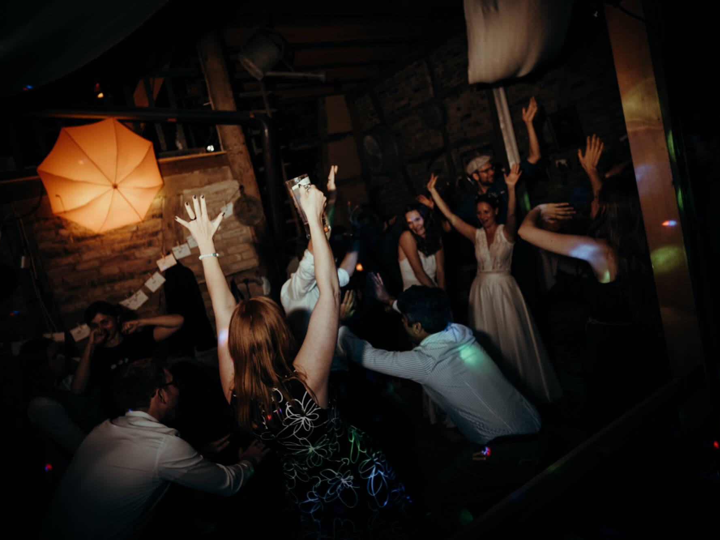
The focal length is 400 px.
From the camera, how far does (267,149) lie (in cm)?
438

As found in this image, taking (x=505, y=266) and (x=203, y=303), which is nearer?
(x=505, y=266)

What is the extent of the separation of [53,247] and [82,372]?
190 cm

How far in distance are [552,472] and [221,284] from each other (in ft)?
4.98

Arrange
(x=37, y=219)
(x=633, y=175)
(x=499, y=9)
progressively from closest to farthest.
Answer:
(x=633, y=175) < (x=499, y=9) < (x=37, y=219)

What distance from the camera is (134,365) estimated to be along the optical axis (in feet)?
6.61

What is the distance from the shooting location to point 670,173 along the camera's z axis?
82.2 inches

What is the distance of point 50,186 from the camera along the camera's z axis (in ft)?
11.4

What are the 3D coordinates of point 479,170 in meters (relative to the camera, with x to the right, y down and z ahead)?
(1.27, -1.06, 4.28)

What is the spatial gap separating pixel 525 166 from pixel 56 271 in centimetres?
496

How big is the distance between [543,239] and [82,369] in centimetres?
335

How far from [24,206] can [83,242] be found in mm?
608

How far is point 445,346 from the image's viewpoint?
2067 mm

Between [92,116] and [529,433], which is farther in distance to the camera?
[92,116]

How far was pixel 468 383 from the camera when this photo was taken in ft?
6.66

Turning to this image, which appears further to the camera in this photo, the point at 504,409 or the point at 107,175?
the point at 107,175

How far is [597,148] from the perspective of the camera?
10.3ft

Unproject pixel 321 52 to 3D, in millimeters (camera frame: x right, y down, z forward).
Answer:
(-559, -3177, 5797)

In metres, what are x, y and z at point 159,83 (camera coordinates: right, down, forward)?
(-2.59, -2.41, 5.06)

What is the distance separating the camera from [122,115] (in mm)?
3591

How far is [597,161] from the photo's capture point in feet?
10.4

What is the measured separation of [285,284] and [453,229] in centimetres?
306

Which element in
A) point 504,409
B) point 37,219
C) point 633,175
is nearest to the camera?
point 504,409
